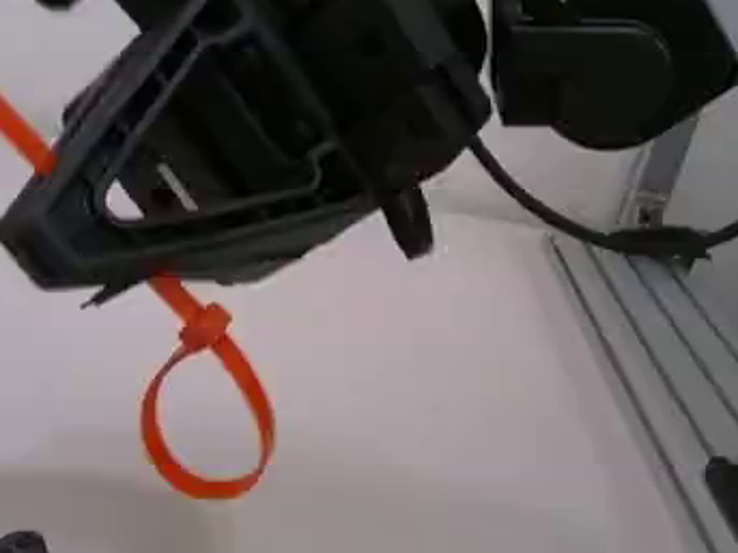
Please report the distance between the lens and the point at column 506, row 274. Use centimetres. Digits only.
78.7
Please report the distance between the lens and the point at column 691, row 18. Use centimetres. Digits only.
26.6
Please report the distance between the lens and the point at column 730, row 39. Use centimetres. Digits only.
26.8
